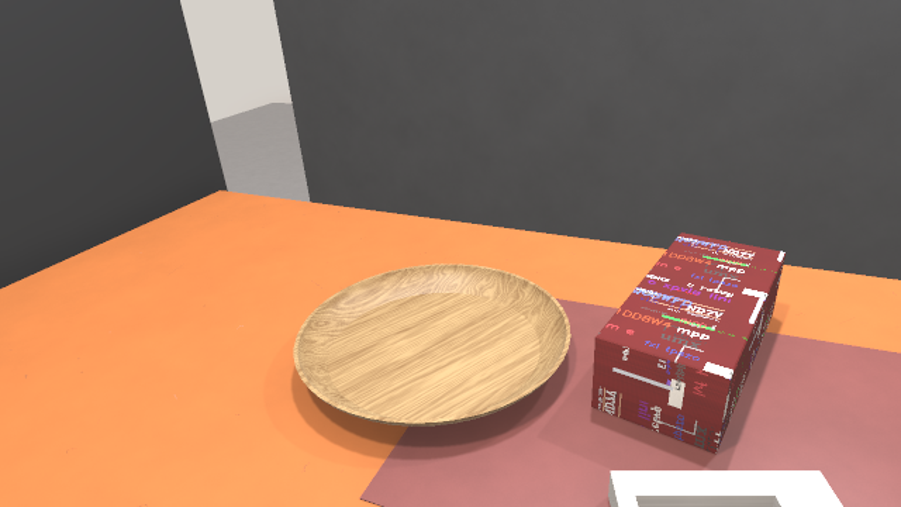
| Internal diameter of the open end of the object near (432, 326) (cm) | 19 centimetres |
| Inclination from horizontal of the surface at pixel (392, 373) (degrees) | 0° |
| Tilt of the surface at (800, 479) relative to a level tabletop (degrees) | 0° |
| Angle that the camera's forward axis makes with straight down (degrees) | 64° |
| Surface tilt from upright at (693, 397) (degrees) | 0° |
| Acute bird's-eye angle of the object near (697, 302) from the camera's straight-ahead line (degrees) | 38° |
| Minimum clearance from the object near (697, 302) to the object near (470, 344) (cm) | 2 centimetres |
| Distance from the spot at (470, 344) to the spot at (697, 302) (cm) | 16 centimetres |
